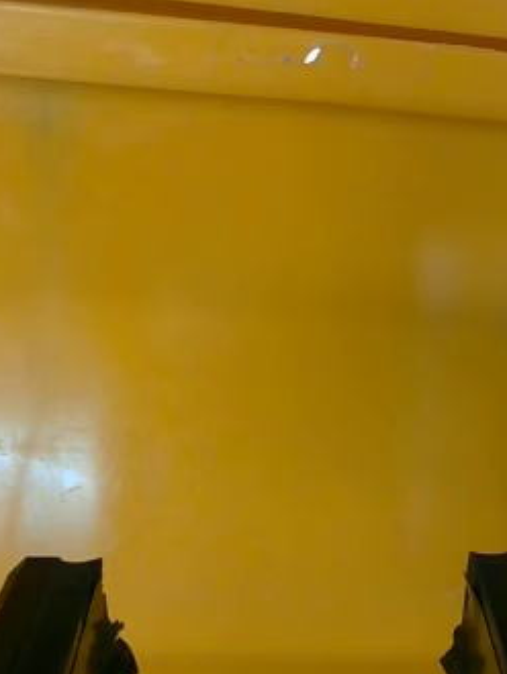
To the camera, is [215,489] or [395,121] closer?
[395,121]

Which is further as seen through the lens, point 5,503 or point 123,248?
point 5,503

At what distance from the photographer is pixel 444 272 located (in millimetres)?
254

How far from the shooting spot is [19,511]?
293 millimetres

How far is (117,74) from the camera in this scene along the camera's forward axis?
162 millimetres

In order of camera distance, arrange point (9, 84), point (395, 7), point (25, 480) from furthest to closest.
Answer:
point (25, 480) > point (9, 84) > point (395, 7)

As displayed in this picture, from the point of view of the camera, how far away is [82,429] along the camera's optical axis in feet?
0.912

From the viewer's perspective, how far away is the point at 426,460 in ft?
0.948

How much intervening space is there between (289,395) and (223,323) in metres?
0.035

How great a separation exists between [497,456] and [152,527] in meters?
0.124

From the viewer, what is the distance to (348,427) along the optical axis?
0.281 m

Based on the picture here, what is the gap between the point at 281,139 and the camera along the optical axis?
232mm

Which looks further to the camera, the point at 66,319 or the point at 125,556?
the point at 125,556

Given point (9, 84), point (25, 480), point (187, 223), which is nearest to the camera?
point (9, 84)

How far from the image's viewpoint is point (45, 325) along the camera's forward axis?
259mm

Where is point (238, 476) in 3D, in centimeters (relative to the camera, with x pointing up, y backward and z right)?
(-4.7, -28.9, -0.5)

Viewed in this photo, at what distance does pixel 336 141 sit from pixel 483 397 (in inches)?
4.13

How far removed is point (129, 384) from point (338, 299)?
0.074 m

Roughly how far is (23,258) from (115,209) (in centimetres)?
3.3

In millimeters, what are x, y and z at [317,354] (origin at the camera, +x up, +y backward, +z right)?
(-5, -267, 21)

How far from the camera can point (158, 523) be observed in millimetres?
298

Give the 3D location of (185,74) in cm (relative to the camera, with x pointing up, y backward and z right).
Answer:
(5.4, -16.2, -1.4)

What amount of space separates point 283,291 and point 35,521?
0.121 metres
